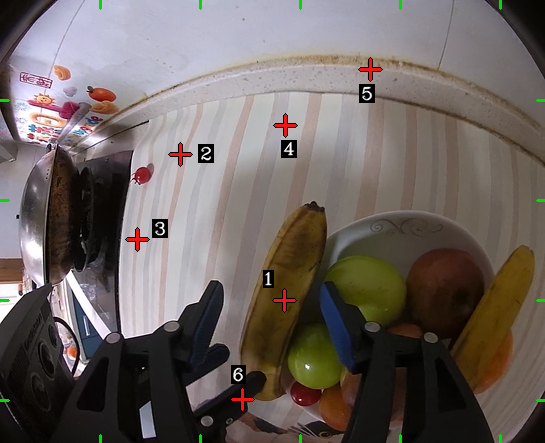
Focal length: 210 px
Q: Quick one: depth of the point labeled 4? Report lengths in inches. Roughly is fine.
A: 8
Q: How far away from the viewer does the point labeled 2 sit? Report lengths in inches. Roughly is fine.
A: 10
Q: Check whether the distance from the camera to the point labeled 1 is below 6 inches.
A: Yes.
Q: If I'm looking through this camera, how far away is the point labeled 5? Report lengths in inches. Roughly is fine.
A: 5
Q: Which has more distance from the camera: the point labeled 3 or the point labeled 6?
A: point labeled 3
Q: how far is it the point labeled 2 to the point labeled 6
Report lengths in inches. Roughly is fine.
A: 11
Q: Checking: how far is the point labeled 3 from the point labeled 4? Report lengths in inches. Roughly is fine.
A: 11
